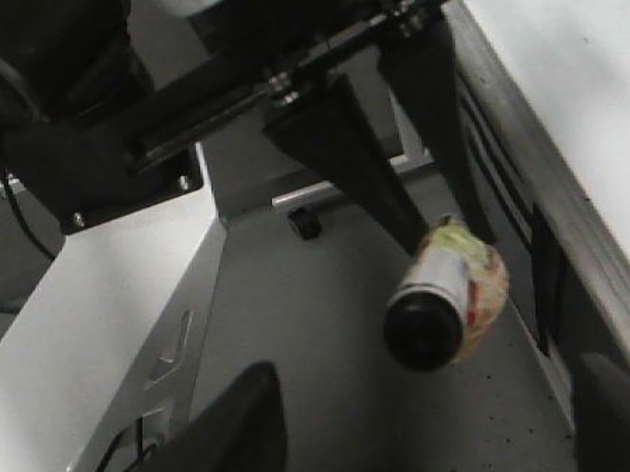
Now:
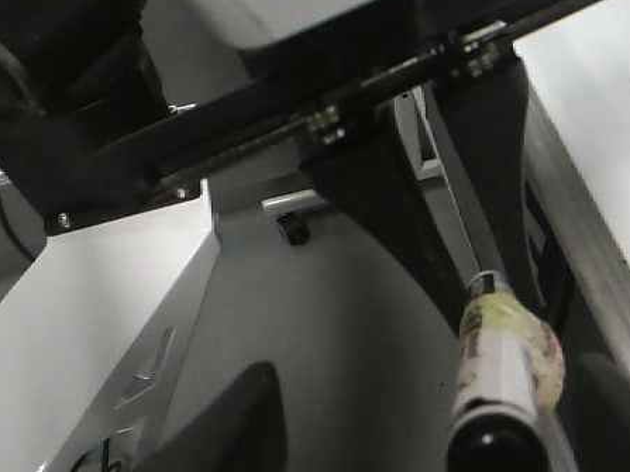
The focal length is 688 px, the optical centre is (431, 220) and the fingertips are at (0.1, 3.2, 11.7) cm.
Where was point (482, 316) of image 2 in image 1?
[430, 240]
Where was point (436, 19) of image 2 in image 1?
out of view
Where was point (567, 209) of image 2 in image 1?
[533, 157]
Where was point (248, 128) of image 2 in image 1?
[217, 101]
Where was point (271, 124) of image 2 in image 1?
[237, 96]
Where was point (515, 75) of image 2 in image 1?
[439, 30]
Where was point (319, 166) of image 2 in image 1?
[278, 126]
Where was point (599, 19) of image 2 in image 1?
out of view
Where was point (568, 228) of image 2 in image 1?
[535, 175]
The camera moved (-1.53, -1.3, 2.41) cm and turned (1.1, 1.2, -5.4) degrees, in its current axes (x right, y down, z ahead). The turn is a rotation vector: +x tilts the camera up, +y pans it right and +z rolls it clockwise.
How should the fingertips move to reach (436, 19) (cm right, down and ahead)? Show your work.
In image 1: out of view, so can't triangulate
Depth ≈ 15.4 cm
Right of the camera = (x − centre x) × depth / focal length = (436 − 431) × 15.4 / 688 = 0.1 cm
Down from the camera = (y − centre y) × depth / focal length = (19 − 220) × 15.4 / 688 = -4.5 cm
From the fingertips = (right, down, depth) − fingertips = (0.1, -4.5, 15.4) − (0.1, 3.2, 11.7) = (0.0, -7.7, 3.7) cm
Between the fingers? no
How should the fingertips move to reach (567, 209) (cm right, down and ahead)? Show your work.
In image 1: (533, 157)
Lens distortion: small
Without the rotation = (533, 157) rotated by (-1.1, -1.2, 5.4) degrees = (523, 180)
Disparity in x = 523 − 567 = -44 px
Pixels from centre = 523 − 431 = 92 px
Depth = (focal length × move right − pixels from centre × move ahead) / disparity = (688 × (-1.53) − 92 × 2.41) / (-44) = (-1052.64 − 221.72) / (-44) = -1274.36 / (-44) = 29.0 cm
Right of the camera = (x − centre x) × depth / focal length = (567 − 431) × 29.0 / 688 = 5.7 cm
Down from the camera = (y − centre y) × depth / focal length = (209 − 220) × 29.0 / 688 = -0.5 cm
From the fingertips = (right, down, depth) − fingertips = (5.7, -0.5, 29.0) − (0.1, 3.2, 11.7) = (5.6, -3.7, 17.3) cm
Between the fingers? no
